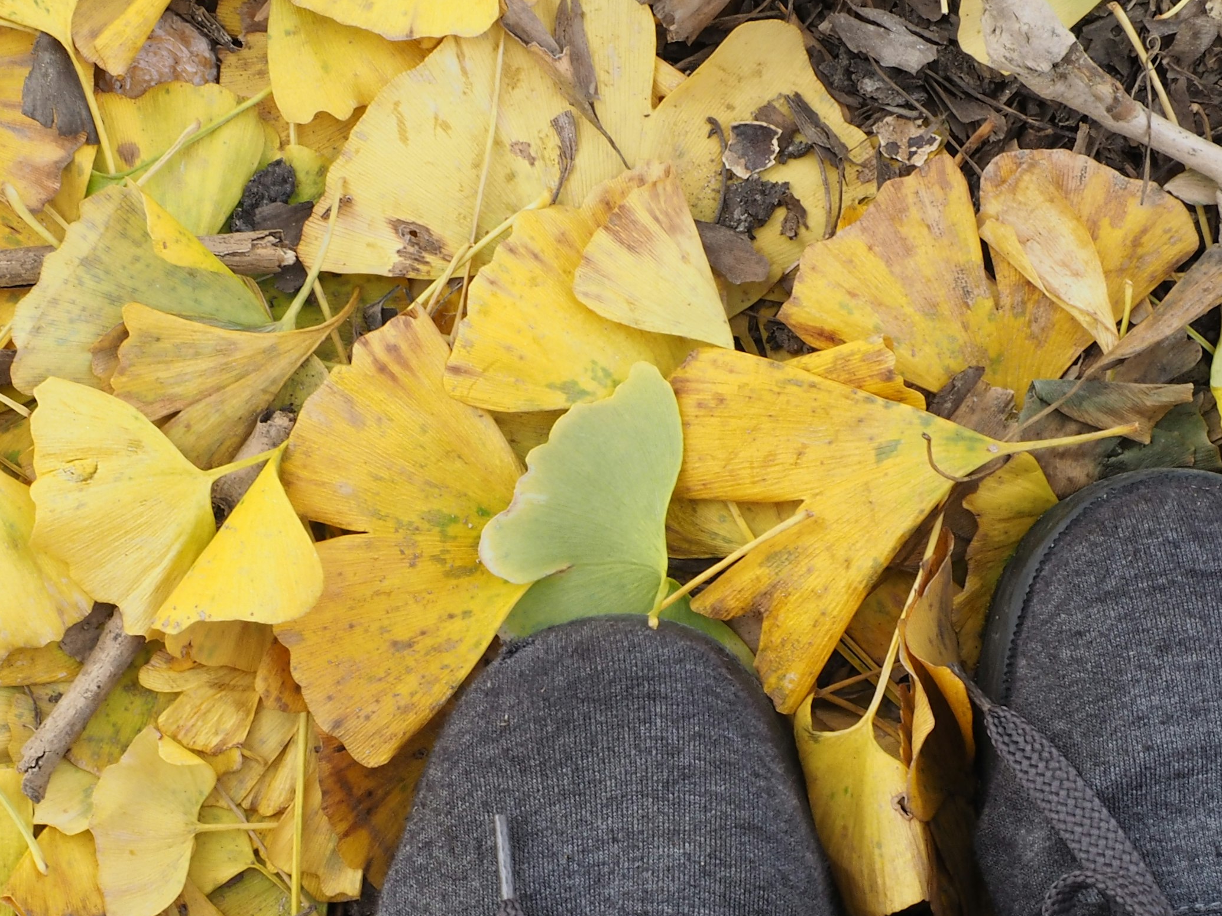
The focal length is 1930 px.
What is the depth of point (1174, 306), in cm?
35.8
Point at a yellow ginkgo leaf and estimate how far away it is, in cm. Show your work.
Pixel: (398, 538)
Endpoints: (384, 760), (407, 316)
Apparent span = √((407 - 384)² + (760 - 316)²) = 445 px
Actual span ≈ 8.2 cm
Depth = focal length · actual span / apparent span = 1930 · 8.2 / 445 = 35.6 cm
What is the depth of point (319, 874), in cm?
38.3
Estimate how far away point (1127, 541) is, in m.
0.365
